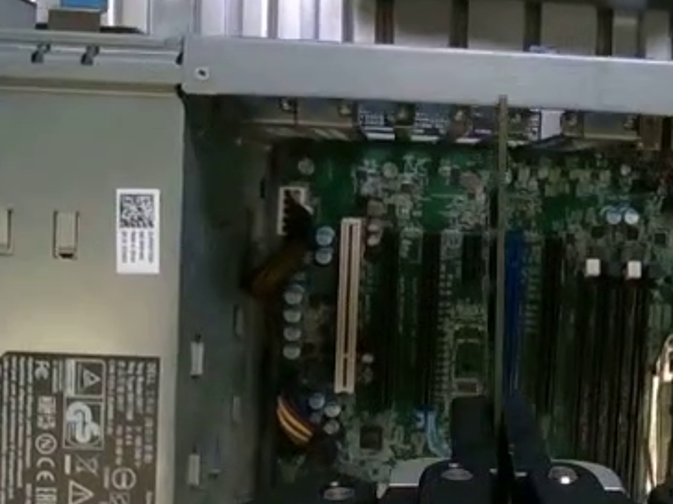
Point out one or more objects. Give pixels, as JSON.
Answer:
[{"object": "ram", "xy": [501, 260]}]

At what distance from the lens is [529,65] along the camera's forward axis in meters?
0.213

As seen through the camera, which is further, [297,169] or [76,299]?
[297,169]

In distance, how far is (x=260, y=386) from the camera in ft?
1.231

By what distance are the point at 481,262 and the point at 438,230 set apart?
27 mm

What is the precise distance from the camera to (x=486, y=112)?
24.2 cm

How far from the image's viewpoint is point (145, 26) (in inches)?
15.21

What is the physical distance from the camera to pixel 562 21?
1.225 feet

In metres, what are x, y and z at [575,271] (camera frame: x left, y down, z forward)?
(-0.124, 0.010, 0.367)

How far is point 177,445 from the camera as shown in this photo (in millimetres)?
242

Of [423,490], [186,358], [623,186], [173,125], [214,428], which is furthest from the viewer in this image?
[623,186]

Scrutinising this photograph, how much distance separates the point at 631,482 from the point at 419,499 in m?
0.318

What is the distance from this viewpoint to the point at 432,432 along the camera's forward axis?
379mm

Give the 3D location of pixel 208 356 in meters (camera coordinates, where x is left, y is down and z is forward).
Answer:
(0.046, 0.038, 0.276)

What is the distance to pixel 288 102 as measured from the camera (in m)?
0.262

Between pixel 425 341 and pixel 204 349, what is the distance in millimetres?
141

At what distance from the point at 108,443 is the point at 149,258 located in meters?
0.059

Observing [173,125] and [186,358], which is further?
[186,358]
